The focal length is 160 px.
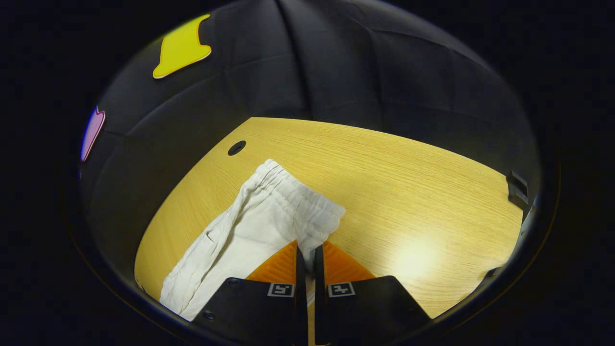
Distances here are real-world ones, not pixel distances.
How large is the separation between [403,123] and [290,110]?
460mm

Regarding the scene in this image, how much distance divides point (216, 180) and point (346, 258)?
0.978 feet

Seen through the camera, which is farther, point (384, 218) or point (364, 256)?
point (384, 218)

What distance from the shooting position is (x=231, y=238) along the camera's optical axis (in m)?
0.16

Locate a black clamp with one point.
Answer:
[518,188]

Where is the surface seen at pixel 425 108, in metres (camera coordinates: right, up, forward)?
(0.455, 0.302, 0.416)

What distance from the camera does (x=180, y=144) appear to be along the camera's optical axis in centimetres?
31.5

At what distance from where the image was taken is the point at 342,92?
0.47 metres

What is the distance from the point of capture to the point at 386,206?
15.5 centimetres

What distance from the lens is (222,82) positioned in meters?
0.32

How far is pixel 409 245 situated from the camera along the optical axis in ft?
0.38

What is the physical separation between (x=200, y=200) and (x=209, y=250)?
15.5cm

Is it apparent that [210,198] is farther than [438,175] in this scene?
Yes

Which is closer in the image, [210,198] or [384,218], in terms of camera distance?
[384,218]

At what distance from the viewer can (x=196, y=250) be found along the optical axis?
156mm

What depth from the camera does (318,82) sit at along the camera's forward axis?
0.45 meters

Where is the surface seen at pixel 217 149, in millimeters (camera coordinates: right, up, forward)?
(-273, 95, 400)

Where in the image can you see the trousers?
[240,240]

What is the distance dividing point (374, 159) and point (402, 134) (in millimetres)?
494
